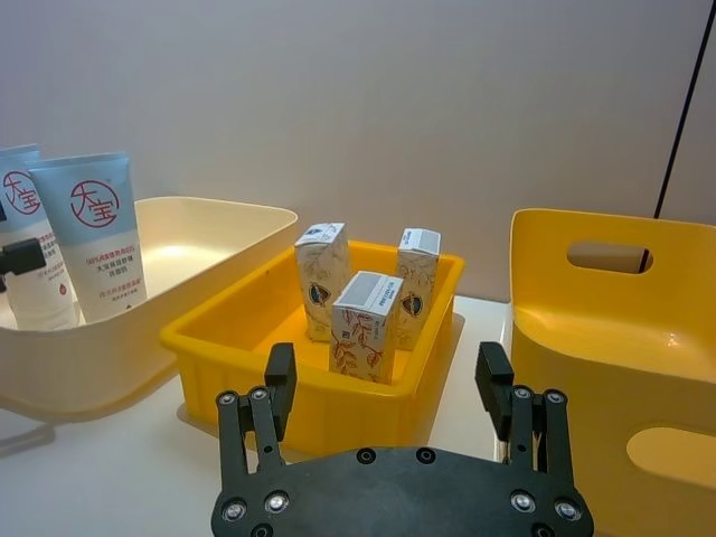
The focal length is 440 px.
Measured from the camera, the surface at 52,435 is 30.4 cm away.
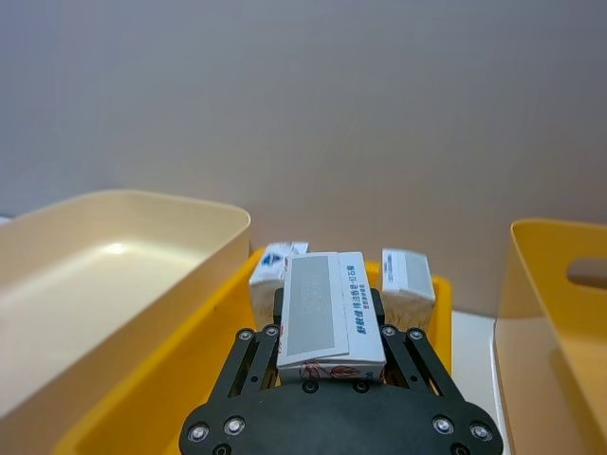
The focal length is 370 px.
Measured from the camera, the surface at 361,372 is 12.1 cm away.
